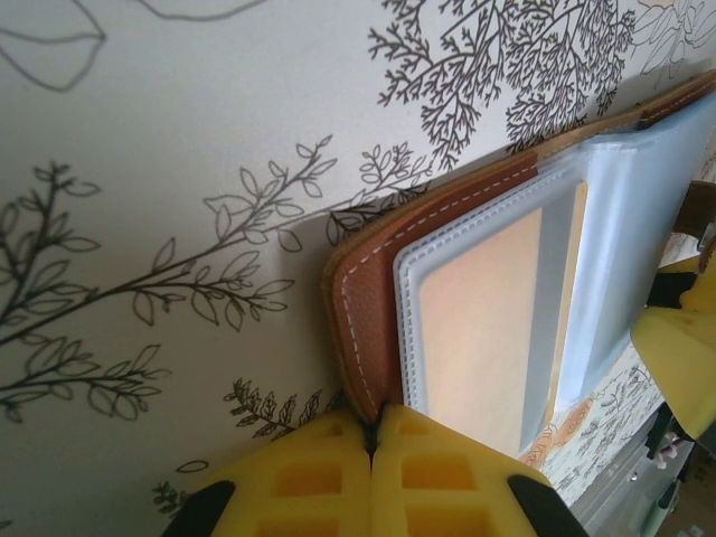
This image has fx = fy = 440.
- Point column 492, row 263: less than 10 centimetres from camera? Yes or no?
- yes
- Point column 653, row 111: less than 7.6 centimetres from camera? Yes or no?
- no
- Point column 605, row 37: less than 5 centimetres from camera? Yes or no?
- no
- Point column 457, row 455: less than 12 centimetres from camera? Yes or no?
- yes
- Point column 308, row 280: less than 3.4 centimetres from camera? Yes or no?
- no
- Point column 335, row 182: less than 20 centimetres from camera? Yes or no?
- yes
